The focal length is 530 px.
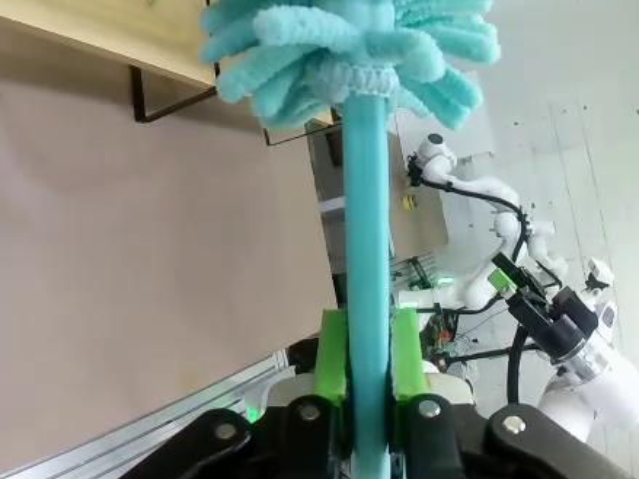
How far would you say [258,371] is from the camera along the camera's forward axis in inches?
46.96

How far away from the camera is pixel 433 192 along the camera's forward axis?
9.525 feet

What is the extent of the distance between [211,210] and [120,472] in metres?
0.485

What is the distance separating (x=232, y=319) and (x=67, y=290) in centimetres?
35.6

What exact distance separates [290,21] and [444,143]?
2419 millimetres

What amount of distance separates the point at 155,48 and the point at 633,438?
388.2cm

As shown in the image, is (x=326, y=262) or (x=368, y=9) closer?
(x=368, y=9)

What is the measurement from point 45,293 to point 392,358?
576 mm

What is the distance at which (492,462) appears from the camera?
0.312 ft

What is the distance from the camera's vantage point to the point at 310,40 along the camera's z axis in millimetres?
105

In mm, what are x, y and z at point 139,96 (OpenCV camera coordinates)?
(-291, -223, 791)

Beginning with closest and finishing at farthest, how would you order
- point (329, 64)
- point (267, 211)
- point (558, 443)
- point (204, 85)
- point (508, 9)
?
point (558, 443), point (329, 64), point (204, 85), point (267, 211), point (508, 9)

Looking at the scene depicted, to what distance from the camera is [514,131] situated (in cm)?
335.5

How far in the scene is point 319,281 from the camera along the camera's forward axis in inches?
49.85

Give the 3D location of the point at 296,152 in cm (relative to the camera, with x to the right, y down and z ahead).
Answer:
(-5.8, -21.2, 128.1)

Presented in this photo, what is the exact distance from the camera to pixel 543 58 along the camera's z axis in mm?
3212

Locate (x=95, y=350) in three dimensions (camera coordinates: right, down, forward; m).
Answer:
(-0.292, 0.146, 0.639)

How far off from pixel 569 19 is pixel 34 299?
3.586 meters

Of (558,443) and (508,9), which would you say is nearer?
(558,443)

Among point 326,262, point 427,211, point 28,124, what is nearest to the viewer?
point 28,124

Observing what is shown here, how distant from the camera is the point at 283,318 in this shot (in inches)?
42.55

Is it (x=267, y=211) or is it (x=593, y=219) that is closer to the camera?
(x=267, y=211)

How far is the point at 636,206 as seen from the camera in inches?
118.91
